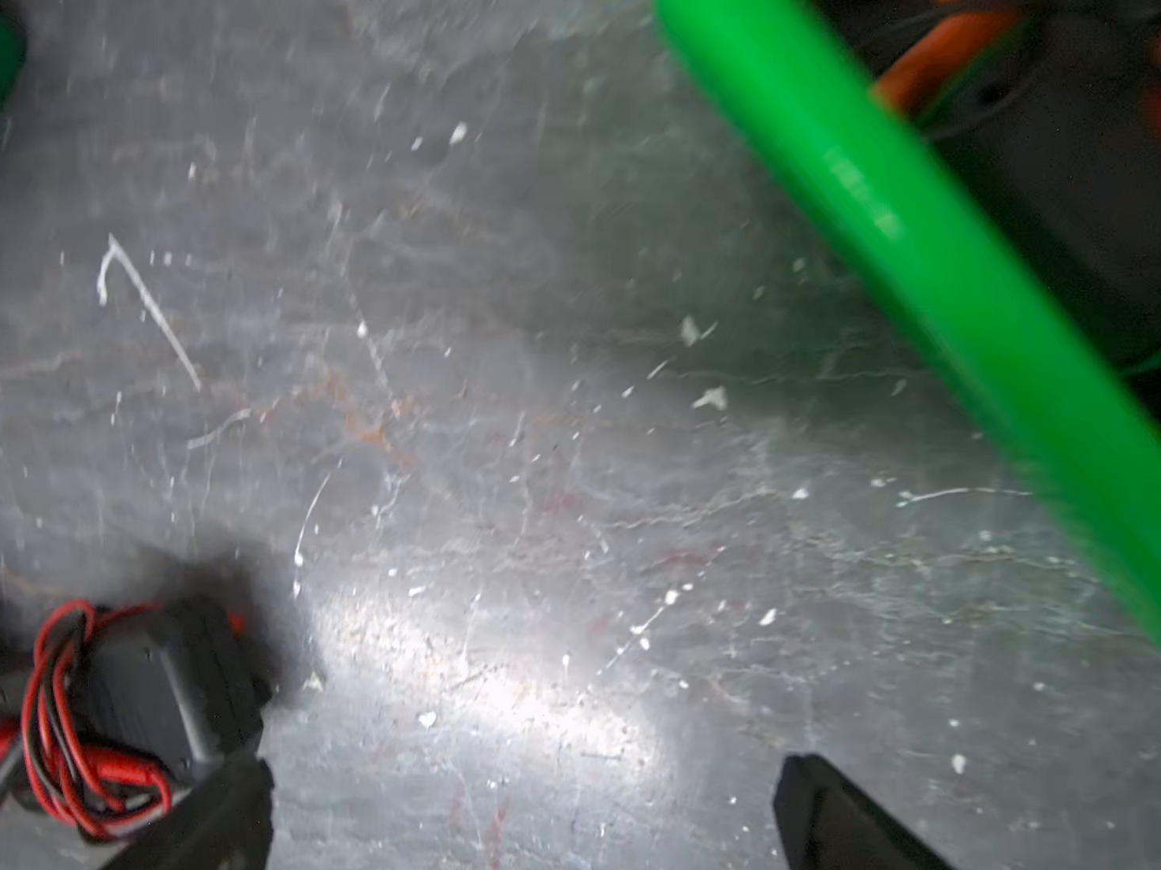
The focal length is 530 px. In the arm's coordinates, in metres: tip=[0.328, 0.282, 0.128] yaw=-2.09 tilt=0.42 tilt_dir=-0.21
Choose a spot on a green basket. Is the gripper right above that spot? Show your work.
Green basket: pixel (996, 336)
Where the gripper would land: (578, 591)
Gap right in the picture ≈ 0.081 m
Gap up in the picture ≈ 0.074 m
Picture right, in the arm's axes = (cos(yaw), sin(yaw)) = (cos(-2.09), sin(-2.09)) = (-0.496, -0.868)
Picture up, in the arm's axes = (-sin(yaw), cos(yaw)) = (0.868, -0.496)
Move = gap right × picture right + gap up × picture up = 0.081 × (-0.496, -0.868) + 0.074 × (0.868, -0.496) = (0.024, -0.107) m
Target = tip + move = (0.328, 0.282) + (0.024, -0.107) = (0.352, 0.175) m
Distance to move = √(0.024² + (-0.107)²) = 0.110 m
Lined up (within 0.02 m)? 0.110 ≥ 0.02, so no
